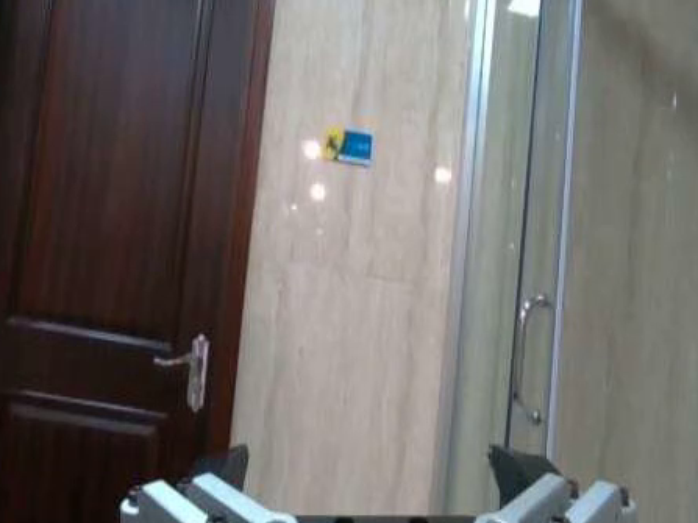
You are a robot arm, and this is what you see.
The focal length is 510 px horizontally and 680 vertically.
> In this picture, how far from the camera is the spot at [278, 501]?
Somewhere near 46.9 in.
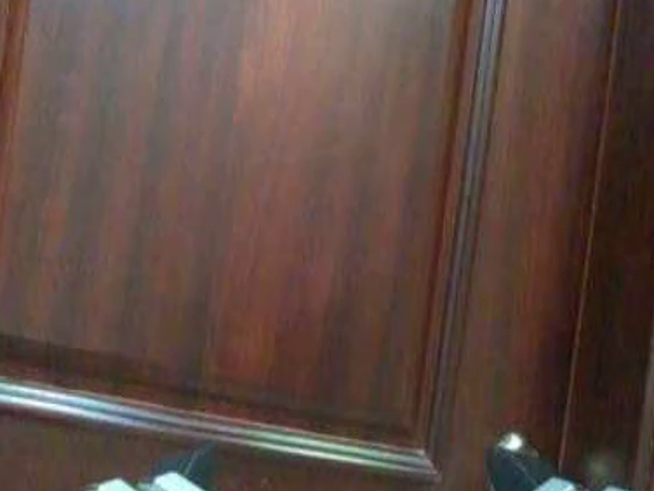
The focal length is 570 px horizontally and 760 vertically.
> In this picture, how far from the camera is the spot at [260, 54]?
Somewhere near 19.2 in.
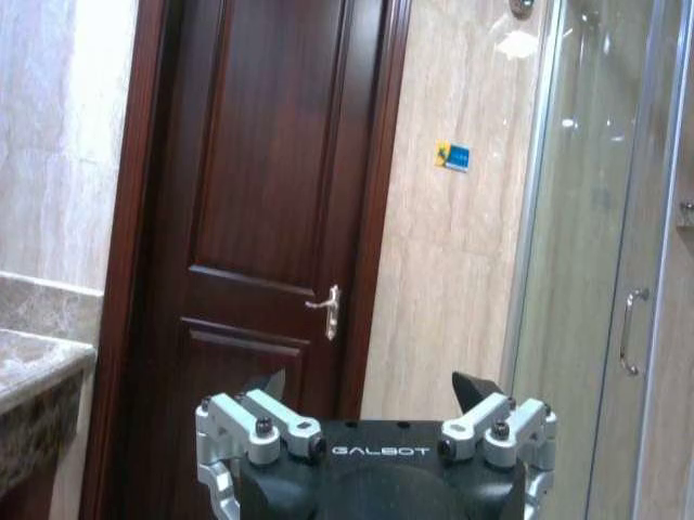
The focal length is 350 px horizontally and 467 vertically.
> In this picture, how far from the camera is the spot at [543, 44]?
Somewhere near 50.1 in.
